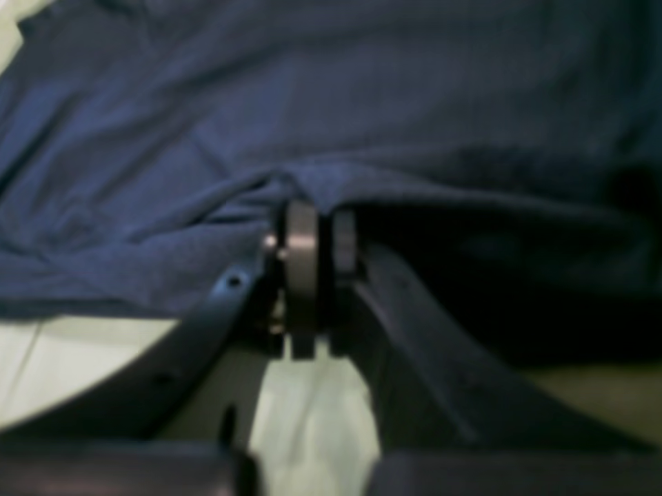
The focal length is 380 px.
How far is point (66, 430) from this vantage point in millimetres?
46

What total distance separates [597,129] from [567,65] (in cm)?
3.1

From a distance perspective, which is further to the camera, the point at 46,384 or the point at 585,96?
the point at 46,384

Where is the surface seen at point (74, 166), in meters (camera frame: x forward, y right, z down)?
(0.255, -0.180, -0.057)

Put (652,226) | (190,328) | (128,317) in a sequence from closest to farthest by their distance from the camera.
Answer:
(190,328), (652,226), (128,317)

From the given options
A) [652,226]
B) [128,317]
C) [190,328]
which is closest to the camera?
[190,328]

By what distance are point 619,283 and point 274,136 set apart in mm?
155

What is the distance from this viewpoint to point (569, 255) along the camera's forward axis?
0.12 m

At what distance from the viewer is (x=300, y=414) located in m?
0.16

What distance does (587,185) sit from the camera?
132 mm

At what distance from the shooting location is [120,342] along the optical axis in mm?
205

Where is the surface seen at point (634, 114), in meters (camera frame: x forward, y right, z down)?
(0.133, 0.104, -0.046)

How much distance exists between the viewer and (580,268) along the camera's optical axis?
122 mm

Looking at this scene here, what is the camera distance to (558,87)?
14.6 centimetres

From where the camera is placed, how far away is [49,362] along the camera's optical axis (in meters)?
0.23

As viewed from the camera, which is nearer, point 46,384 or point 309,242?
point 309,242

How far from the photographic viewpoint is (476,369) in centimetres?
6.0

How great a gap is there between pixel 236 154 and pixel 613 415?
0.615ft

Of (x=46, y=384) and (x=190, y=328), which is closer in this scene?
(x=190, y=328)

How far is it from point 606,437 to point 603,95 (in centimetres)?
13.5

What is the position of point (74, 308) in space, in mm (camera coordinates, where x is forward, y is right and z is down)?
(221, -155, 36)

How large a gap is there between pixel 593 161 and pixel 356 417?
12.9cm

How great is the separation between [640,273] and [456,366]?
3.72 inches
